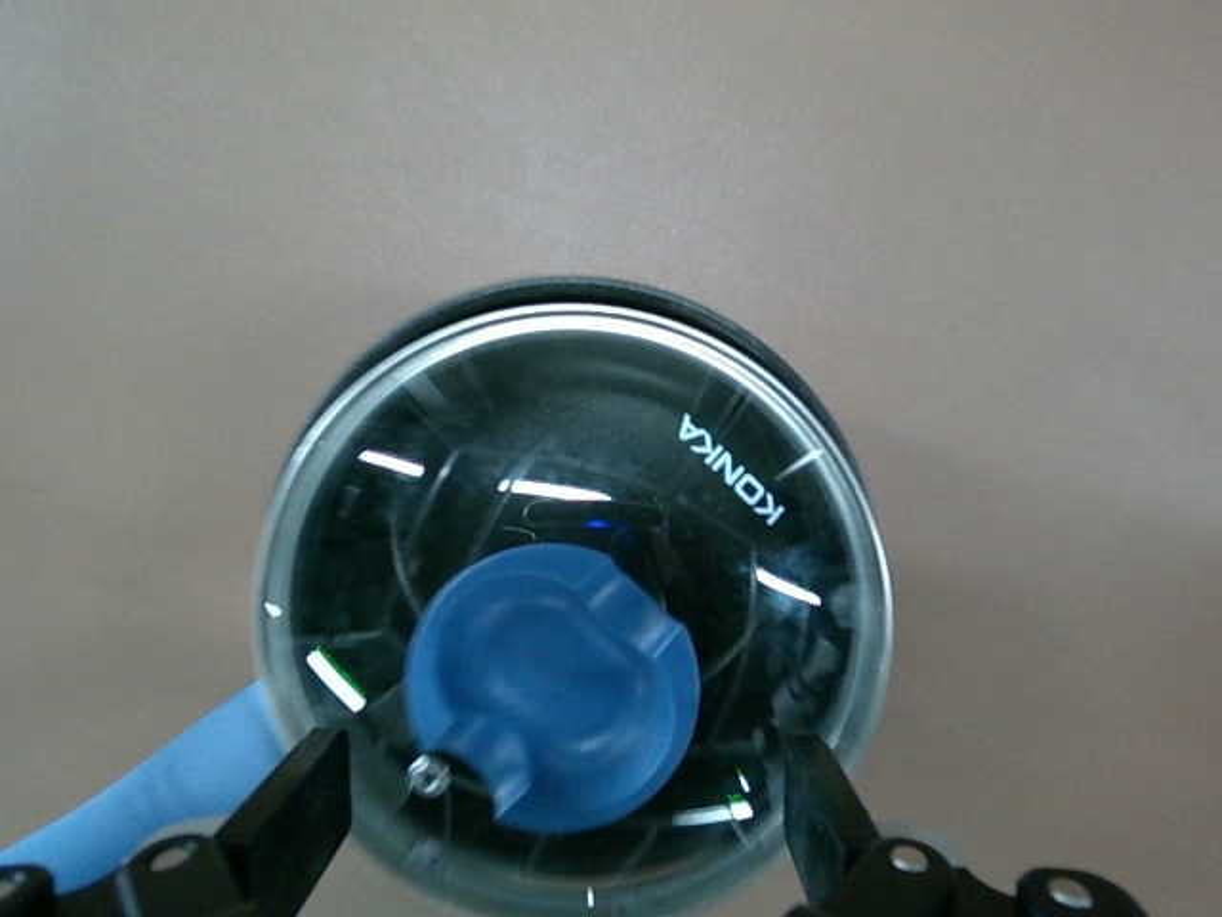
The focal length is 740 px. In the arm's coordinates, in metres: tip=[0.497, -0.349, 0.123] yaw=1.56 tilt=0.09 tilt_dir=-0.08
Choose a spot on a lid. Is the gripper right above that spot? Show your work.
Lid: pixel (554, 434)
Spot straight below the gripper: (570, 746)
Error right in the image ~ -0.004 m
Error up in the image ~ 0.065 m
Image right, in the arm's axes = (cos(yaw), sin(yaw)) = (cos(1.56), sin(1.56)) = (0.011, 1.000)
Image up, in the arm's axes = (-sin(yaw), cos(yaw)) = (-1.000, 0.011)
Move = error right * image right + error up * image up = -0.004 * (0.011, 1.000) + 0.065 * (-1.000, 0.011) = (-0.065, -0.003) m
Goal = tip + move = (0.497, -0.349) + (-0.065, -0.003) = (0.432, -0.352) m
Length of the move = sqrt((-0.065)**2 + (-0.003)**2) = 0.065 m
Lined up (within 0.02 m)? 0.065 >= 0.02, so no
